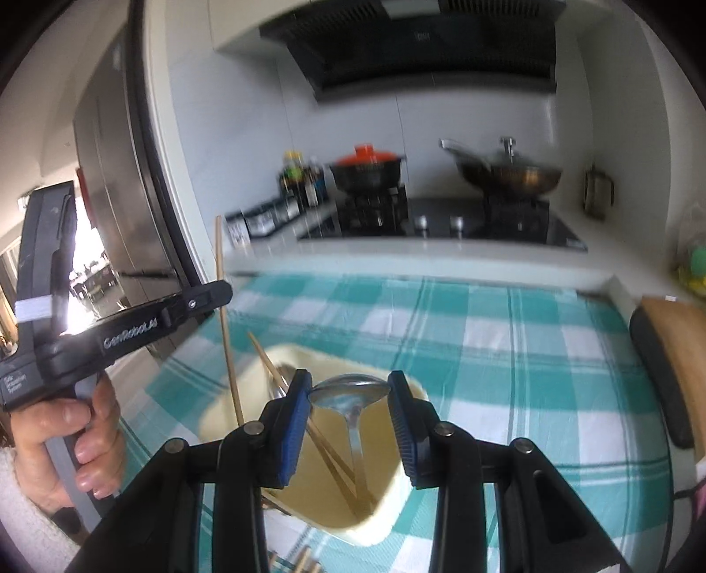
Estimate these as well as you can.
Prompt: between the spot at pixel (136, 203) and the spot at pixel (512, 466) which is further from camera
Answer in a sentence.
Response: Of the spot at pixel (136, 203) and the spot at pixel (512, 466), the more remote from the camera is the spot at pixel (136, 203).

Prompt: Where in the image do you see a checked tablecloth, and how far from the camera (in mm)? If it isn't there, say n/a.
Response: (508, 353), 343 mm

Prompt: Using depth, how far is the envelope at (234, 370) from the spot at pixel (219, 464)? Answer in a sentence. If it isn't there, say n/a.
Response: n/a

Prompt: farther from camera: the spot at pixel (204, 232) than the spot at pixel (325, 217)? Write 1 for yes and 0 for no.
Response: 0

